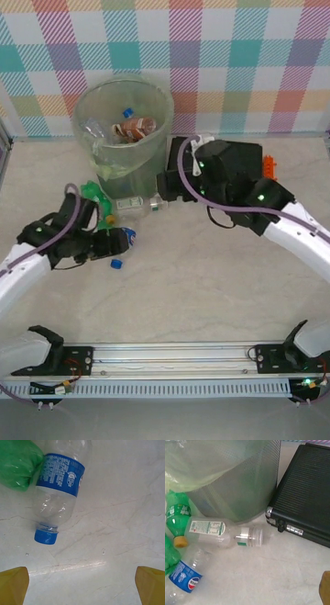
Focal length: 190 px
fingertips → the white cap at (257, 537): 297 millimetres
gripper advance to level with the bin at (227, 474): 215 millimetres
